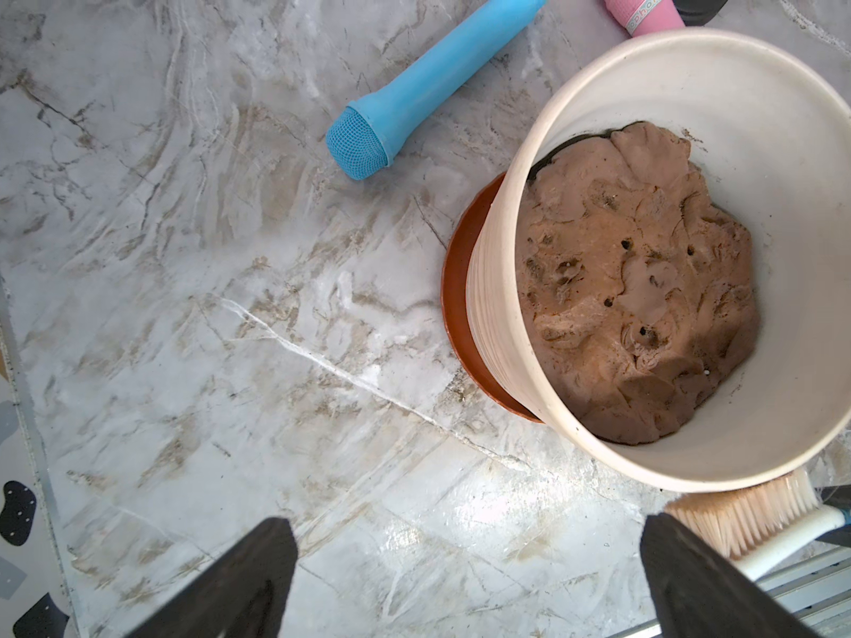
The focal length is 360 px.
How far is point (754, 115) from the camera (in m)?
0.205
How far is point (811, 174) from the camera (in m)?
0.207
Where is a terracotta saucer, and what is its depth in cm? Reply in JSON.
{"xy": [467, 231], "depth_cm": 30.7}
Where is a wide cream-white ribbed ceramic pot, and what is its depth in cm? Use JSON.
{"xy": [783, 149], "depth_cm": 21.0}
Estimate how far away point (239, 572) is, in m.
0.072
